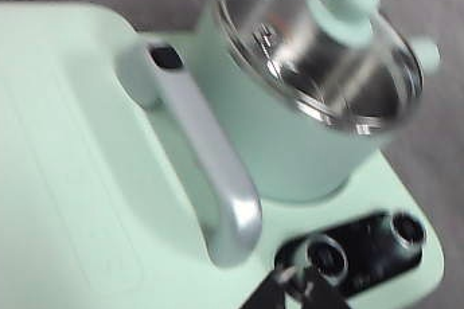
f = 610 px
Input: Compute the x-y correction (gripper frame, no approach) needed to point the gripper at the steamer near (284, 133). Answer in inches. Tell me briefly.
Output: Go 0.3 inches to the left and 2.0 inches down.
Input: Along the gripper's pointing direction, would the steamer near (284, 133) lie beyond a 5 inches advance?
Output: Yes.
